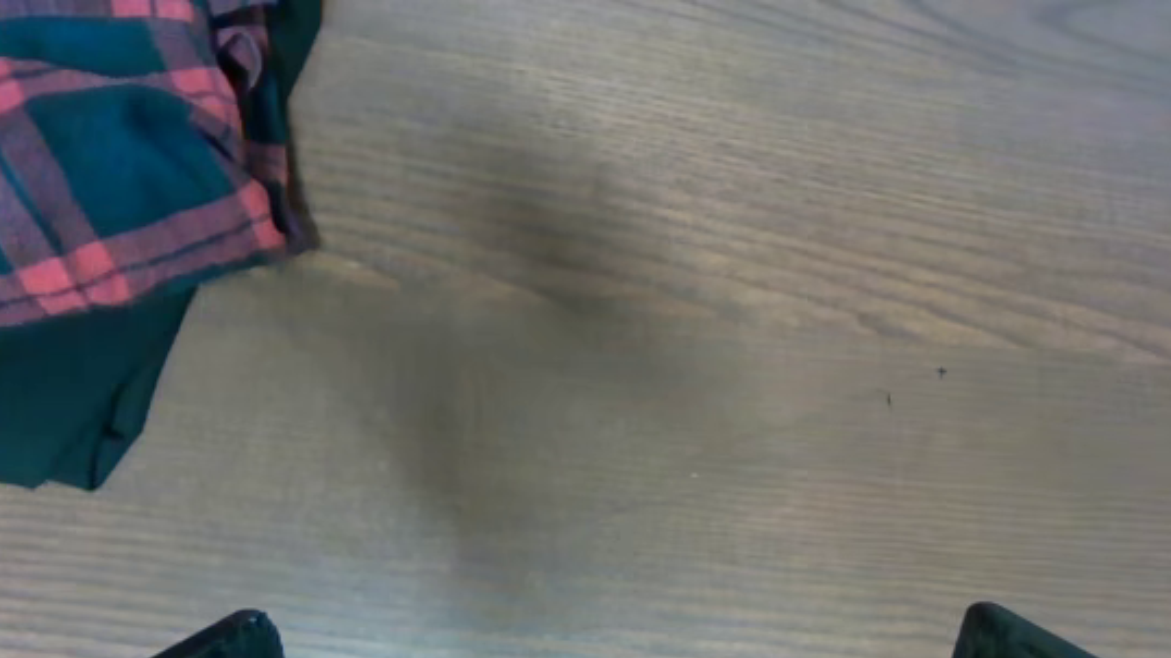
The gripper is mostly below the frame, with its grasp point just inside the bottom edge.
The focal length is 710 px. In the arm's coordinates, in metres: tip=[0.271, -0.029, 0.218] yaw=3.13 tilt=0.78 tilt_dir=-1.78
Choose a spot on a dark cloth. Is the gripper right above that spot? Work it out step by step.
Dark cloth: pixel (25, 395)
Spot straight below the gripper: (498, 620)
Error right in the image ≈ -0.196 m
Error up in the image ≈ 0.083 m
Image right, in the arm's axes = (cos(yaw), sin(yaw)) = (cos(3.13), sin(3.13)) = (-1.000, 0.012)
Image up, in the arm's axes = (-sin(yaw), cos(yaw)) = (-0.012, -1.000)
Move = error right · image right + error up · image up = -0.196 · (-1.000, 0.012) + 0.083 · (-0.012, -1.000) = (0.195, -0.085) m
New position = tip + move = (0.271, -0.029) + (0.195, -0.085) = (0.466, -0.114) m
Distance to move = √(0.195² + (-0.085)²) = 0.213 m
Lined up (within 0.02 m)? 0.213 ≥ 0.02, so no
